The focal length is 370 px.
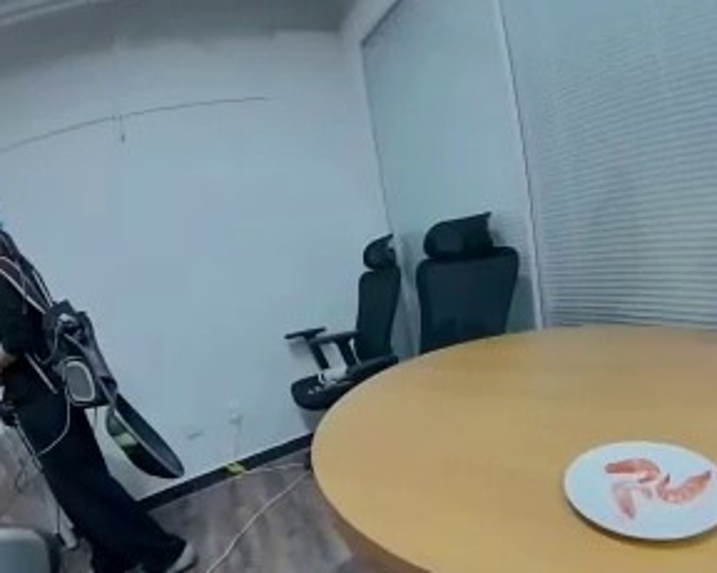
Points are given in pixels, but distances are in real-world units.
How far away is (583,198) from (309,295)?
1593 millimetres

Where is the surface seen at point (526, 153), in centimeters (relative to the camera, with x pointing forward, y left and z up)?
(126.4, -55.7, 49.6)

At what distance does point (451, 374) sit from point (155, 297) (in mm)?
1860

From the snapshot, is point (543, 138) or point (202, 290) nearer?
point (543, 138)

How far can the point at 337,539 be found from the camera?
126.4cm

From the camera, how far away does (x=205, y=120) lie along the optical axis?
2.198 m

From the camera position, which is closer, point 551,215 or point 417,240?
point 551,215

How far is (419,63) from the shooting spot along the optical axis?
1.771 m

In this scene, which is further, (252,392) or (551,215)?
(252,392)

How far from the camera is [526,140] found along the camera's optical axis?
1.254 metres

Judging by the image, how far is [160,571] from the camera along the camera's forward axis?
1224mm

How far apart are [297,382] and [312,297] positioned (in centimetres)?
49.8

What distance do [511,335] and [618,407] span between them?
0.617 metres

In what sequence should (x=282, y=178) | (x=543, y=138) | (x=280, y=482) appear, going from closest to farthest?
(x=543, y=138)
(x=280, y=482)
(x=282, y=178)

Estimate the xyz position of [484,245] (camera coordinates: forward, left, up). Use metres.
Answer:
(1.409, -0.466, 0.171)

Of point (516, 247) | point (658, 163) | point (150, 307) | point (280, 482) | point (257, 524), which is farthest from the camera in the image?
point (150, 307)

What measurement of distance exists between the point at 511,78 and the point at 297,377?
72.15 inches

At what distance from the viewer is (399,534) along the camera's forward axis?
270 mm

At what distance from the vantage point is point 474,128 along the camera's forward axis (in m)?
1.492

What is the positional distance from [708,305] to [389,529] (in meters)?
0.981

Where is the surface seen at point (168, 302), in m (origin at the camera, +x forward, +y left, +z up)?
(2.085, 1.035, -0.047)

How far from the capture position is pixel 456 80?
1544mm

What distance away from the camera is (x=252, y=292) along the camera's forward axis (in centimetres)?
220.9
